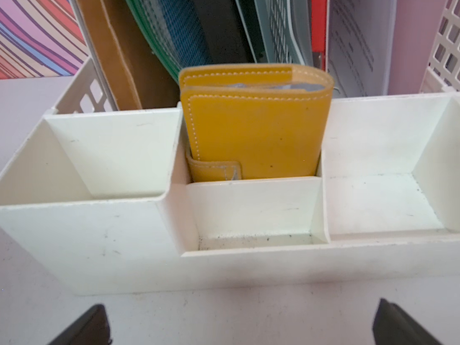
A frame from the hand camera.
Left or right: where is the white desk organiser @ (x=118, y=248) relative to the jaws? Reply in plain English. Compared with the jaws, the white desk organiser is off to the left.
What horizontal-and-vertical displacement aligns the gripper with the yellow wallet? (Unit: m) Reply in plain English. The end effector points straight at the yellow wallet after shifting 0.004 metres right and 0.038 metres up.
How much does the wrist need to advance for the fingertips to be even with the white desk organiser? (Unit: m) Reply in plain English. The forward distance from the fingertips along the tool axis to the white desk organiser is 0.045 metres.
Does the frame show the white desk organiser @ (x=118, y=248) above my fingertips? Yes.
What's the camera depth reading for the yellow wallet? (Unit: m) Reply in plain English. The z-distance from the camera to the yellow wallet is 0.141 metres.
